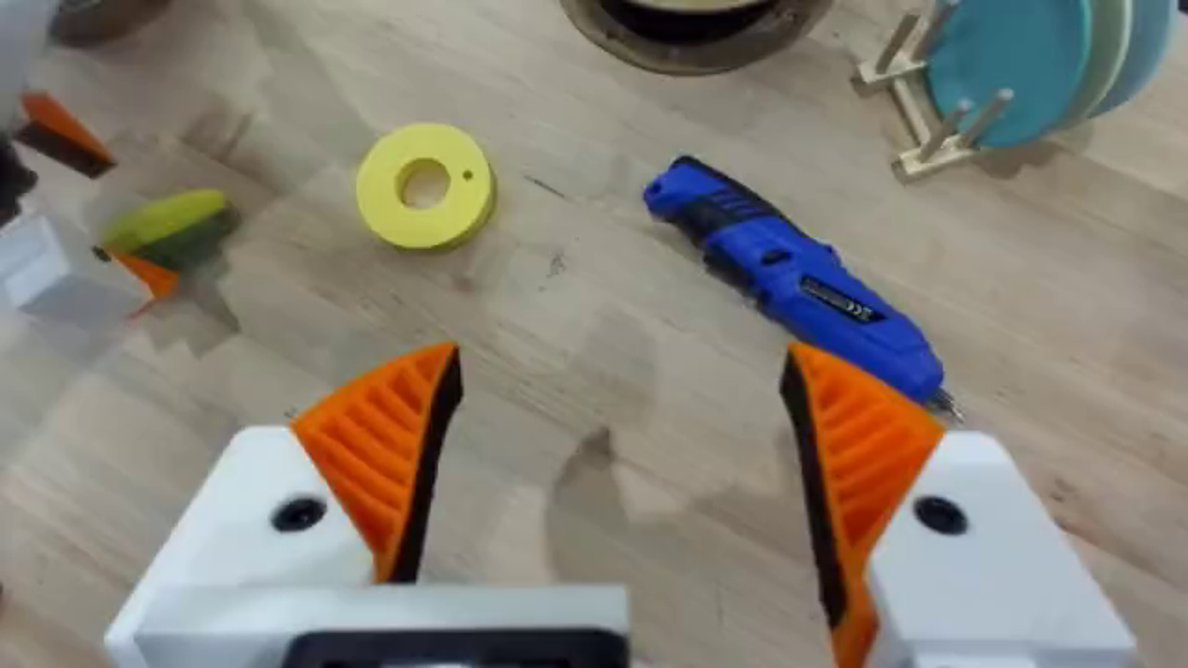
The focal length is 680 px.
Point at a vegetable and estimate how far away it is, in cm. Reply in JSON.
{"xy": [171, 221], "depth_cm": 43.2}
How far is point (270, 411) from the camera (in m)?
0.430
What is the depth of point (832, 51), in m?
0.469
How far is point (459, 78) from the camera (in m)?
0.478
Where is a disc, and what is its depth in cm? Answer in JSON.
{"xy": [426, 182], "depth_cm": 45.7}
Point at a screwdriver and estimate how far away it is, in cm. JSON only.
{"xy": [795, 288], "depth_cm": 38.9}
